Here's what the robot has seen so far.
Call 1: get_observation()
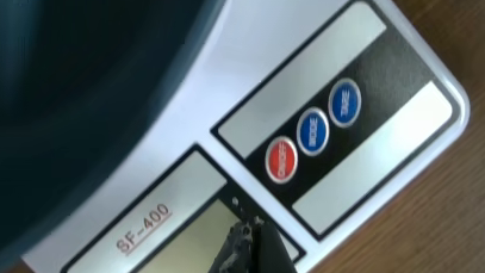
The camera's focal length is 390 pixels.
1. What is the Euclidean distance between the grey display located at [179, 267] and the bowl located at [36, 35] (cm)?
9 centimeters
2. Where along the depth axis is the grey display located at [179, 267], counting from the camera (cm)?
14 centimeters
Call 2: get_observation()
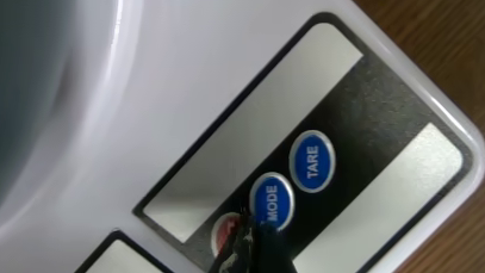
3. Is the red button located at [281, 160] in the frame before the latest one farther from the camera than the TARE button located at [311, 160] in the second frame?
Yes
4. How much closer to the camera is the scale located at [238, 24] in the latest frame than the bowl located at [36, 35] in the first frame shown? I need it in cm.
2 centimeters
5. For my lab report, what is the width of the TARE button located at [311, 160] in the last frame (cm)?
1 centimeter
